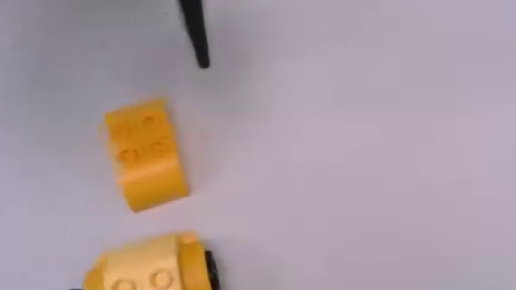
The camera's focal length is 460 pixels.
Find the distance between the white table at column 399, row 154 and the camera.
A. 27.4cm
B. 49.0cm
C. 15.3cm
A. 27.4cm
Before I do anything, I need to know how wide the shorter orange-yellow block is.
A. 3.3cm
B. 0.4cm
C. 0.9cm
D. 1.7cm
A. 3.3cm
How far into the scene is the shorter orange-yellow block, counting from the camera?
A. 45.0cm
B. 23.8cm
B. 23.8cm
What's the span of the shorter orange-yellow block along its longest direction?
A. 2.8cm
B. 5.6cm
B. 5.6cm
